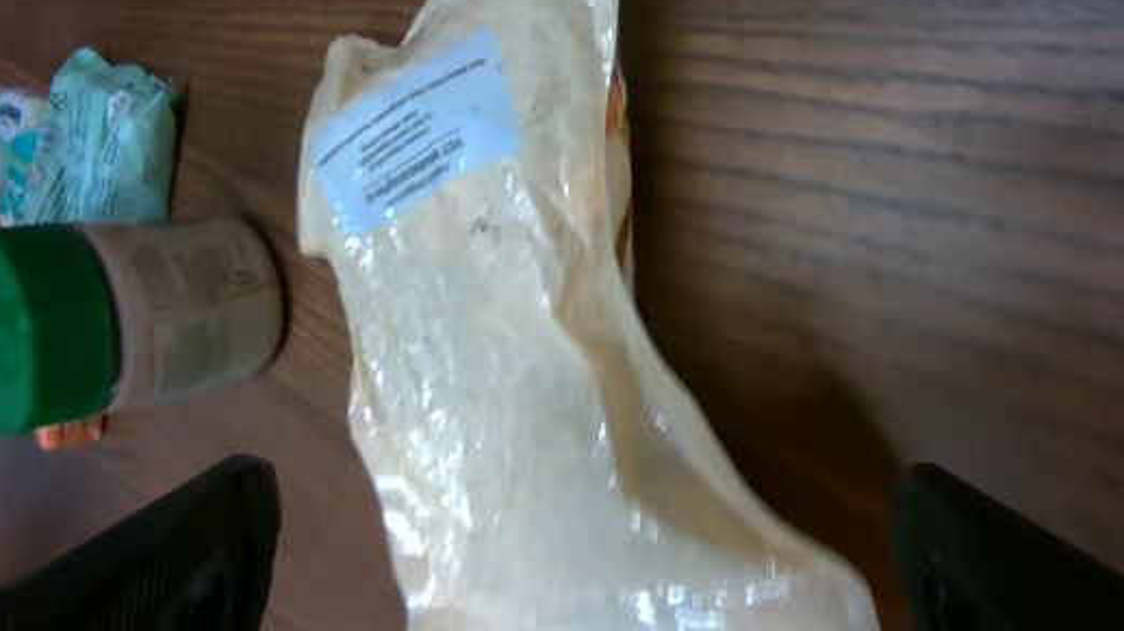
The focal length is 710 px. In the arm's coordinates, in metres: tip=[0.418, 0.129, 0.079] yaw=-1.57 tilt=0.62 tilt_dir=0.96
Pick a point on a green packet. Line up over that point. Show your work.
Green packet: at (81, 139)
Going straight down, the gripper lands at: (783, 353)
Gap right in the picture ≈ -0.303 m
Gap up in the picture ≈ 0.058 m
Picture right, in the arm's axes = (cos(yaw), sin(yaw)) = (cos(-1.57), sin(-1.57)) = (0.001, -1.000)
Picture up, in the arm's axes = (-sin(yaw), cos(yaw)) = (1.000, 0.001)
Move = gap right * picture right + gap up * picture up = -0.303 * (0.001, -1.000) + 0.058 * (1.000, 0.001) = (0.058, 0.303) m
New position = tip + move = (0.418, 0.129) + (0.058, 0.303) = (0.476, 0.432) m
Distance to move = sqrt(0.058^2 + 0.303^2) = 0.309 m
Already lined up (within 0.02 m)? 0.309 >= 0.02, so no
